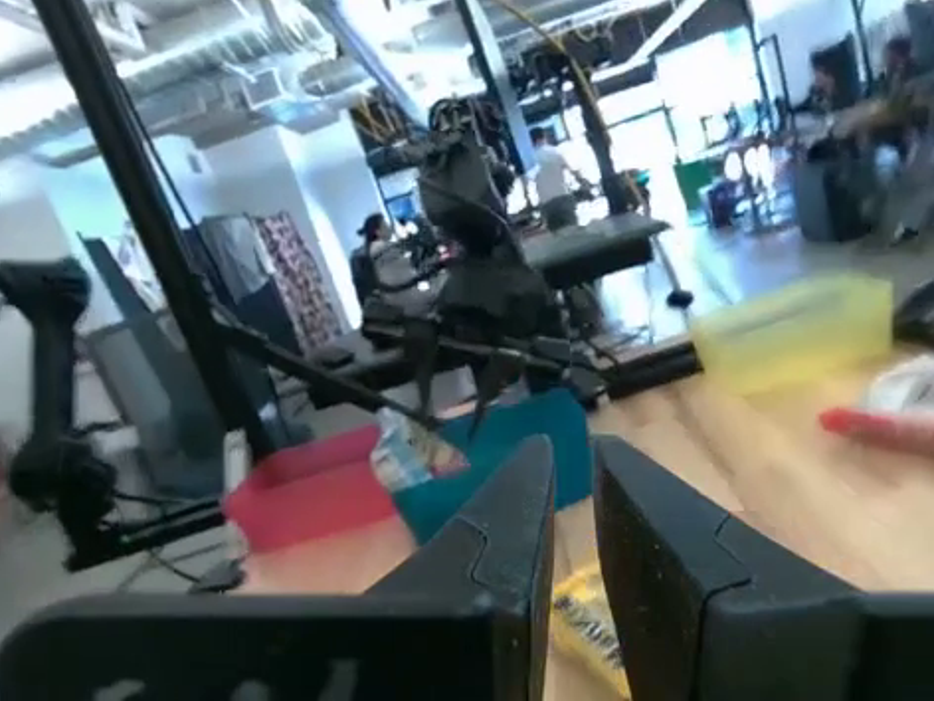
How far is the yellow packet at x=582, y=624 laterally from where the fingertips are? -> 0.026 m to the right, approximately.
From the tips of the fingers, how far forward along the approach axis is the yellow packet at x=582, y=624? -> Approx. 0.197 m.
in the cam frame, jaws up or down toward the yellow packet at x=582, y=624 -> In the picture, down.
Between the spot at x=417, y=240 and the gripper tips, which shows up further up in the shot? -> In the shot, the spot at x=417, y=240 appears further up.
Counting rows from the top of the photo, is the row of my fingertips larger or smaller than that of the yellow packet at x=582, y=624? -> The row number is smaller for the fingertips.
